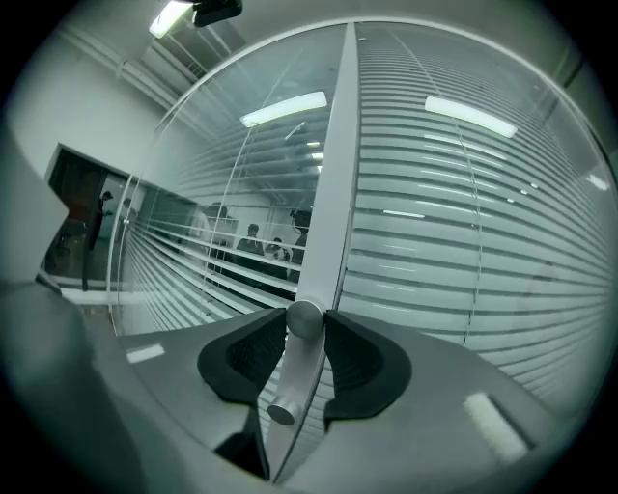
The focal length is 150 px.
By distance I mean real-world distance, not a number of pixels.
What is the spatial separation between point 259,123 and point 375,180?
252mm

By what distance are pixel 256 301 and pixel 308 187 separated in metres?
0.157

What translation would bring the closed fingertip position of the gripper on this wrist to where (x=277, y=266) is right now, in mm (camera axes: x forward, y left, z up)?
(63, 30, 25)

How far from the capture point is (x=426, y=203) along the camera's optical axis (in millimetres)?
117

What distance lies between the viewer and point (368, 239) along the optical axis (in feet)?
0.426

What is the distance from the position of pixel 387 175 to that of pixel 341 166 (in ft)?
0.176

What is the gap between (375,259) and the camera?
0.126 metres

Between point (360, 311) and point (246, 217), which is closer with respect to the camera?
point (360, 311)

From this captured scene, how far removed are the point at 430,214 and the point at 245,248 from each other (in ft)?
0.716

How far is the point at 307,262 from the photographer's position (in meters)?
0.119

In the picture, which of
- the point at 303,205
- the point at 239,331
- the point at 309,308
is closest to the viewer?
the point at 239,331

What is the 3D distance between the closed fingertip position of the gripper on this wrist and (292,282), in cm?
5.6

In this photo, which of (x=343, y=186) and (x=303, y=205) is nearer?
(x=343, y=186)

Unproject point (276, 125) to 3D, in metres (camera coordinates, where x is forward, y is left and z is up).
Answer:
(0.211, 0.056, 0.206)

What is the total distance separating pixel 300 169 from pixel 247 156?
0.115 metres

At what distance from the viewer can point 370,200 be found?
135 millimetres

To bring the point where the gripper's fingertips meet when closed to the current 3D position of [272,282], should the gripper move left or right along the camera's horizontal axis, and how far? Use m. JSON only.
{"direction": "left", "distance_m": 0.036}

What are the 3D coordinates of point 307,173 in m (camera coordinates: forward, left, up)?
(0.178, 0.001, 0.091)

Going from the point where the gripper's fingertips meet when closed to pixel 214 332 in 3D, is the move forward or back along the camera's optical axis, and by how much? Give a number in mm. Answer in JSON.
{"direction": "back", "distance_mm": 49}

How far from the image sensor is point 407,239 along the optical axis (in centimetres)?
11.9

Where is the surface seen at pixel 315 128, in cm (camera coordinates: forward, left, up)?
(18.5, -1.0, 17.2)

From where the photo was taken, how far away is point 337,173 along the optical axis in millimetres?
122

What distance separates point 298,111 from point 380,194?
0.213 m

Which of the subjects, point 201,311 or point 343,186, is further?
point 201,311

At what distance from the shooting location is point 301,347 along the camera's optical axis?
0.342 ft

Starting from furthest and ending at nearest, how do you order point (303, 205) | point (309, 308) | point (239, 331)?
1. point (303, 205)
2. point (309, 308)
3. point (239, 331)

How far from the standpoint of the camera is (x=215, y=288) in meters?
0.196
